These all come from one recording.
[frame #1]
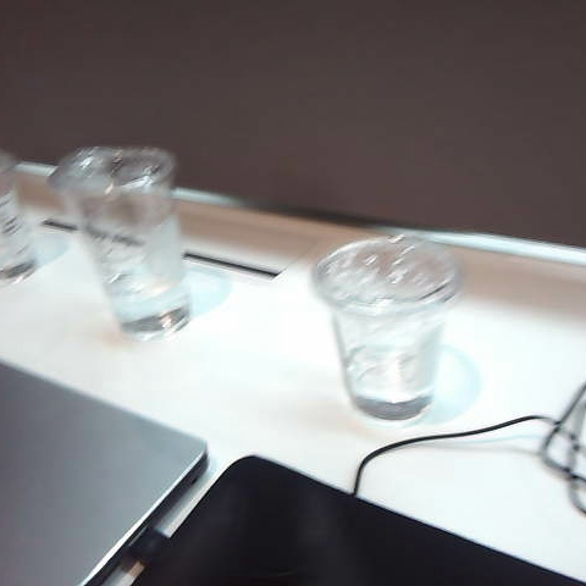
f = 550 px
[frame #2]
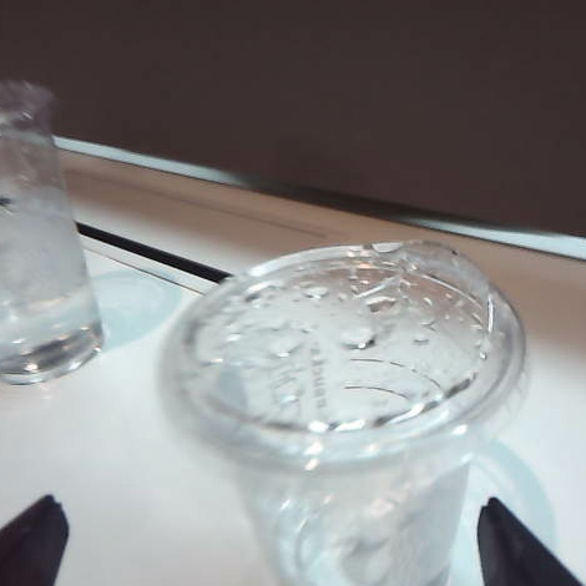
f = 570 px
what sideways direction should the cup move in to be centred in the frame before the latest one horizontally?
Left
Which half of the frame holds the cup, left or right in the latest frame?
Left
